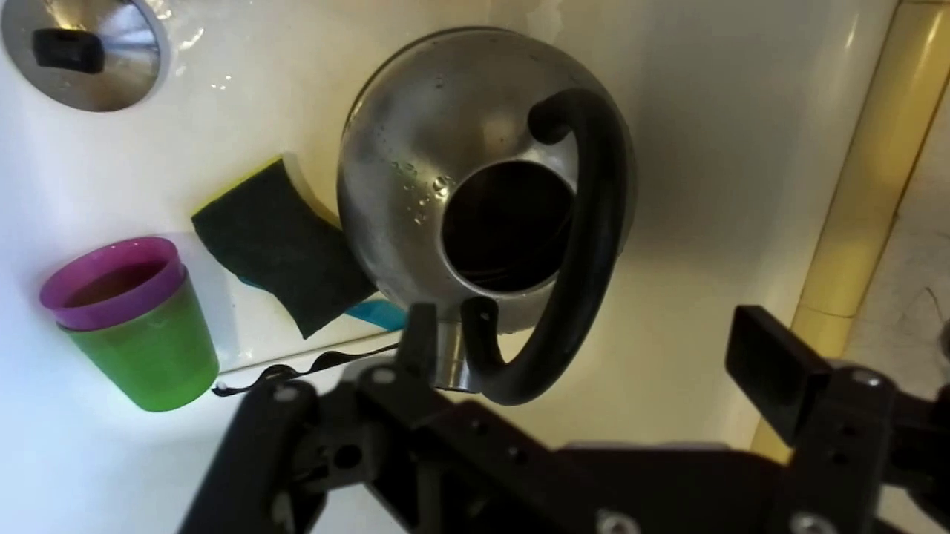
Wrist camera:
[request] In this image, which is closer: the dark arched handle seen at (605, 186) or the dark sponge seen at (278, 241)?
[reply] the dark arched handle
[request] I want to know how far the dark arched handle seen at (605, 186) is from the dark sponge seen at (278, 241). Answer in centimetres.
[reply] 26 centimetres
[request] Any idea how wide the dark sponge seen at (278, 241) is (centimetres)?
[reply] 7 centimetres
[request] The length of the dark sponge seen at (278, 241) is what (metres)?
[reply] 0.11 metres
